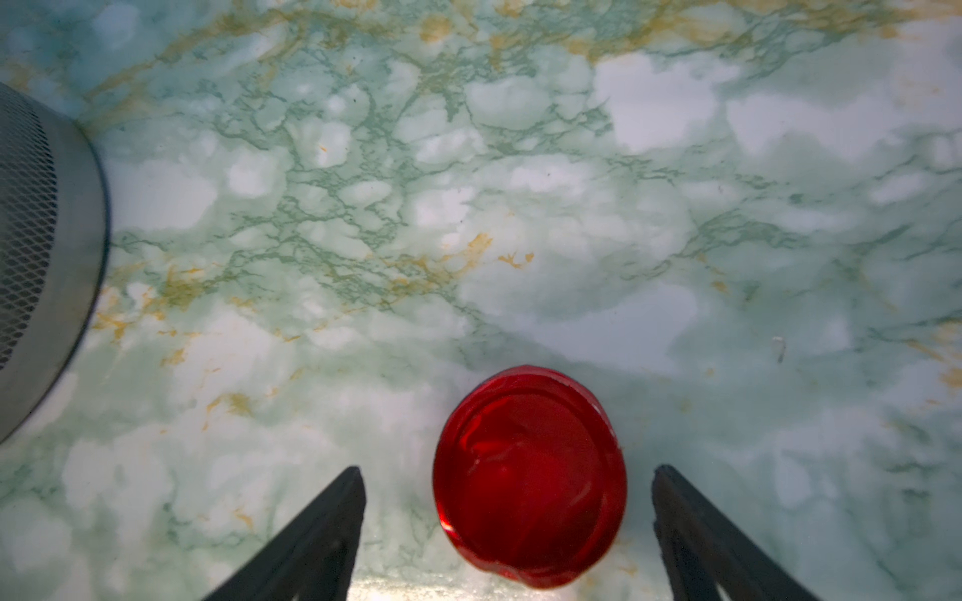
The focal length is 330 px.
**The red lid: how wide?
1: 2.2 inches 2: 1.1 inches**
1

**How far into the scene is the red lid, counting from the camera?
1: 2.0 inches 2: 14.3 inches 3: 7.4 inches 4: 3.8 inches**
4

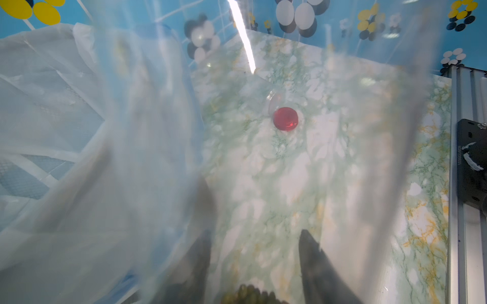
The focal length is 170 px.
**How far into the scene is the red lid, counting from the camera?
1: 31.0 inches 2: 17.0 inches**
2

